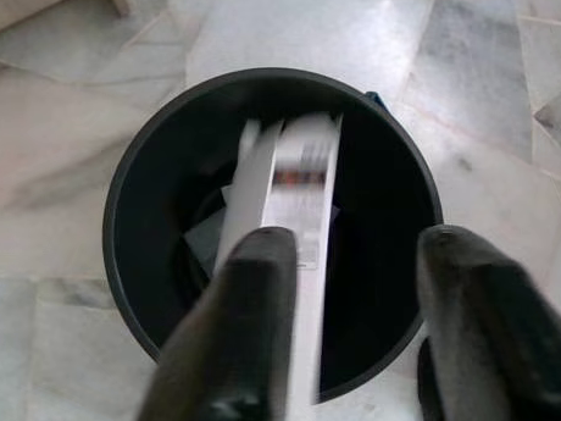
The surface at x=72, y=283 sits 69.1 centimeters from the camera.
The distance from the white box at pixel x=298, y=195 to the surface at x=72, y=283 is 38.8 centimeters.
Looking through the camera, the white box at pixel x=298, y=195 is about 46.4 centimeters away.
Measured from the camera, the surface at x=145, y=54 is 72.1 centimeters away.
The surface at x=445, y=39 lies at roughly 76.8 centimeters from the camera.
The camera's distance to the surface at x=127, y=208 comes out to 43.8 centimeters.
